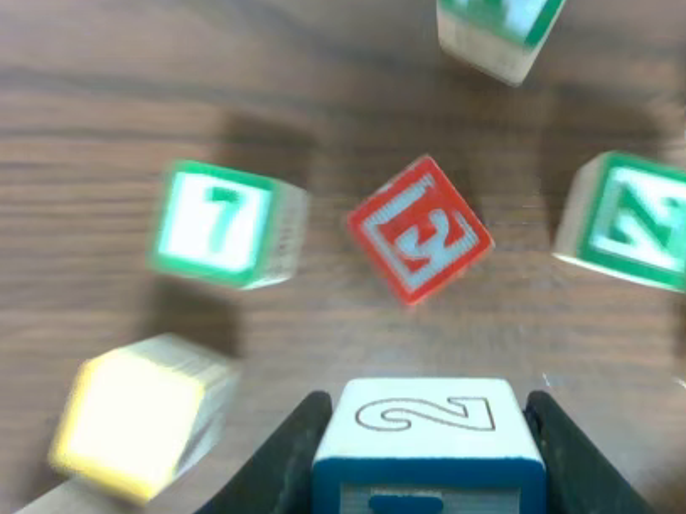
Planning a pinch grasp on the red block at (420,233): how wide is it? 2.8cm
